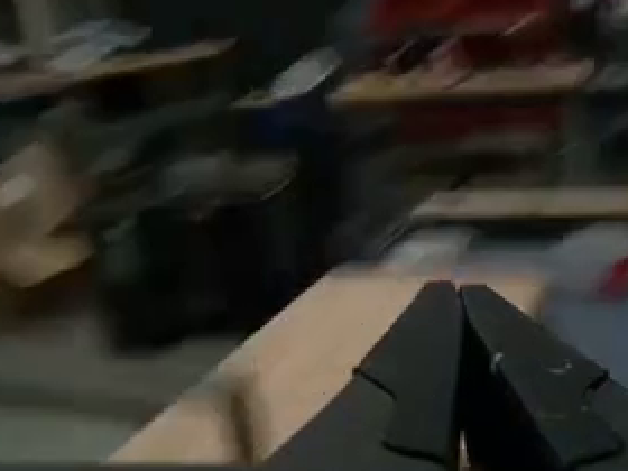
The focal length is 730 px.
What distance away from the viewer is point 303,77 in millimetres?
1603

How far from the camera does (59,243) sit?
3.256m

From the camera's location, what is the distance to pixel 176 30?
13.147 ft

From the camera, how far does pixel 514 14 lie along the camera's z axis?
3.217m

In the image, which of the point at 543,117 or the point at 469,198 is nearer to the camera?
the point at 469,198

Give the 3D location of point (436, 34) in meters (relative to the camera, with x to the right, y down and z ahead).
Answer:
(0.538, -0.882, 3.109)

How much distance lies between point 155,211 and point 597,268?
2.091m

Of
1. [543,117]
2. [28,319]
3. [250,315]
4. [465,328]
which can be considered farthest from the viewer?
[543,117]

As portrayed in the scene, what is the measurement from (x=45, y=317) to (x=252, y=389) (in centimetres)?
288.5

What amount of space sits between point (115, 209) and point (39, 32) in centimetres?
199.1

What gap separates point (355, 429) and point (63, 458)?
86.00 inches

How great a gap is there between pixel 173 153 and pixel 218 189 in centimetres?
153.1

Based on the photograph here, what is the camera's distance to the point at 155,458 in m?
0.412

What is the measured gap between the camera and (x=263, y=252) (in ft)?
8.167

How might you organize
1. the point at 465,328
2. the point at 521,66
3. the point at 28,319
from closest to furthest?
the point at 465,328, the point at 521,66, the point at 28,319

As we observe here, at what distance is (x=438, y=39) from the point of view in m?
3.117

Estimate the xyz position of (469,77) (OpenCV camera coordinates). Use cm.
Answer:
(62.1, -62.9, 281.1)

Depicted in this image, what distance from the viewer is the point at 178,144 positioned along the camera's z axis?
4.072 meters

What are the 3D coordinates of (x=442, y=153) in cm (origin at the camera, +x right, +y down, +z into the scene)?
(71.4, -45.2, 393.6)

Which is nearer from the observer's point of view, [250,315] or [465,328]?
[465,328]

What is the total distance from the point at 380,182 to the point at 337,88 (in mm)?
2492

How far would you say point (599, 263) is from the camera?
1.974 ft

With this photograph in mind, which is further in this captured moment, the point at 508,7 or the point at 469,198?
the point at 508,7
